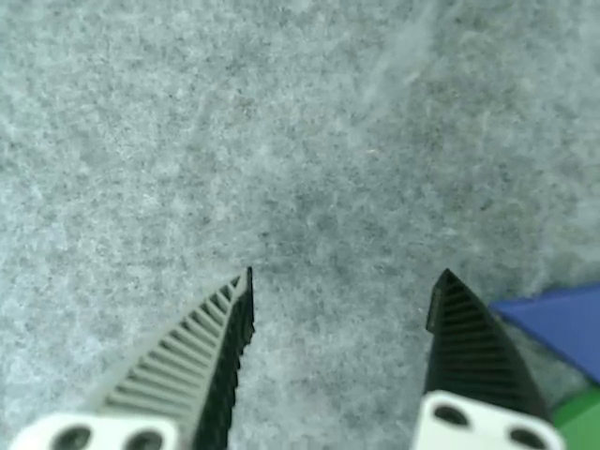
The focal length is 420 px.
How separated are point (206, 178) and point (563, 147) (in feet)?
0.372

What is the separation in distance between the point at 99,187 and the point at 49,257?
1.15 inches

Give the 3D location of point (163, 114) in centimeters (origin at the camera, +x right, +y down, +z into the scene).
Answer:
(-4.3, -3.5, 13.2)

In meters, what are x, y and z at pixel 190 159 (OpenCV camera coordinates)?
(-0.035, -0.021, 0.134)

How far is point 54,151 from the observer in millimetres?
134

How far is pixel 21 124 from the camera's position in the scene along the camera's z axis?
133 mm

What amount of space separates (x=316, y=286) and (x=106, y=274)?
6.9cm

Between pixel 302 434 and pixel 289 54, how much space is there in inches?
4.91

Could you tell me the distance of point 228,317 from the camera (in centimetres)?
10.1

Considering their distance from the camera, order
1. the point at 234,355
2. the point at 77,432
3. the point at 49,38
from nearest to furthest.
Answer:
the point at 77,432, the point at 234,355, the point at 49,38

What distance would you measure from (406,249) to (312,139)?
0.047 meters

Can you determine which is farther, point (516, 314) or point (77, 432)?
point (516, 314)

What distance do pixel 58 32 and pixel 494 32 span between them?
133 mm

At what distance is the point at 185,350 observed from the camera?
0.297 feet

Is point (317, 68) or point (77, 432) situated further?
point (317, 68)

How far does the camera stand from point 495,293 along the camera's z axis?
0.460ft

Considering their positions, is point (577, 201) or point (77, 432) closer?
point (77, 432)

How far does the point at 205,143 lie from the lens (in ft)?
0.438

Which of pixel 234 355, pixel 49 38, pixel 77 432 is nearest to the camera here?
pixel 77 432

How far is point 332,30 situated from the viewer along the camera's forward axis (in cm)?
13.0

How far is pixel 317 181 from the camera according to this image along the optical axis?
5.33 inches

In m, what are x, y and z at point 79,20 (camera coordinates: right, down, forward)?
(-0.067, -0.063, 0.129)

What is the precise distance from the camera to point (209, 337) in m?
0.095
